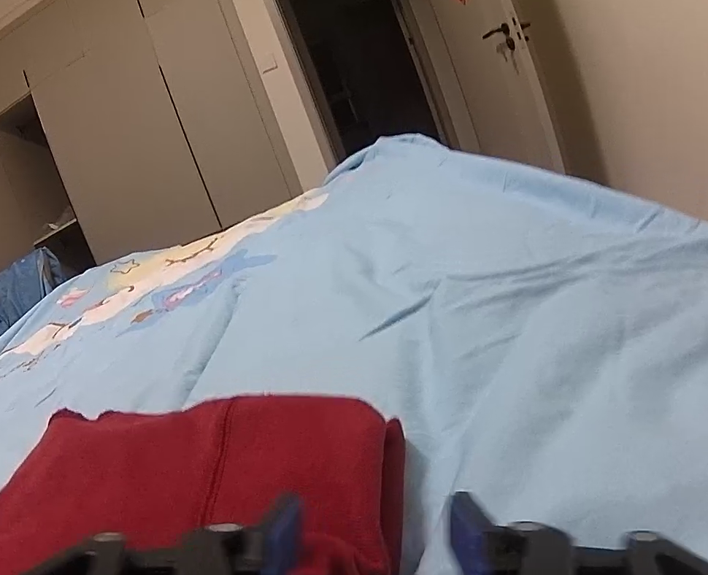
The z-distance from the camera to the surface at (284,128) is 2.77 m.
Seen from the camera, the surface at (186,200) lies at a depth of 2.85 m.
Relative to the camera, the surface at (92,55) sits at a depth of 2.64 m.
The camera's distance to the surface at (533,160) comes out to 2.23 m.
